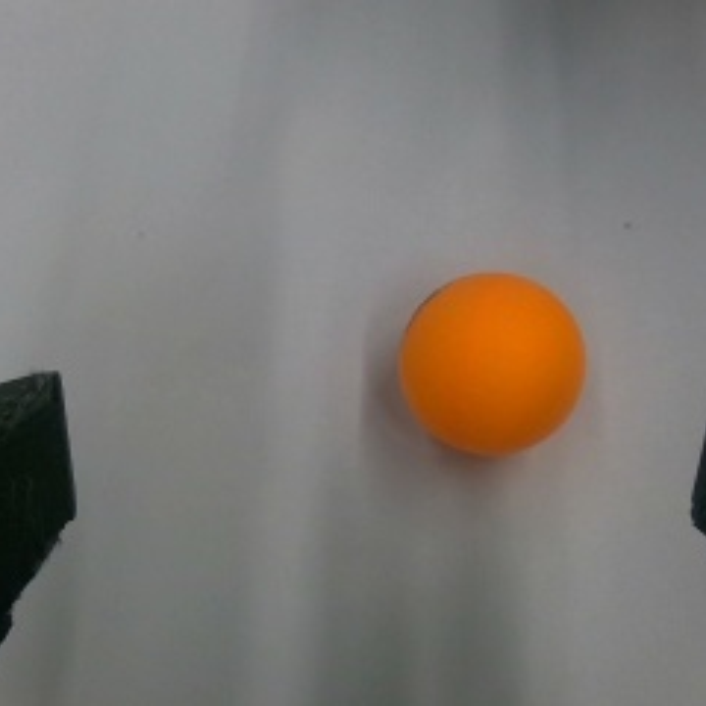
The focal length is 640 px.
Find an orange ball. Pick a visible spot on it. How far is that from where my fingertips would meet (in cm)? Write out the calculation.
Where the fingertips would meet: pixel (381, 395), depth ≈ 11.4 cm
Orange ball: pixel (495, 360), depth ≈ 12.6 cm
Forward = object depth - fingertip depth = 12.6 - 11.4 = 1.2 cm
Right of the fingertips ≈ 2.4 cm
Down from the fingertips ≈ -0.6 cm
Distance = √(forward² + right² + down²) = √(1.2² + 2.4² + (-0.6)²) = 2.7 cm
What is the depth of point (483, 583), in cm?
15.1
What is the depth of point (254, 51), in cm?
20.3
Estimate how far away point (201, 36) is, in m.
0.207
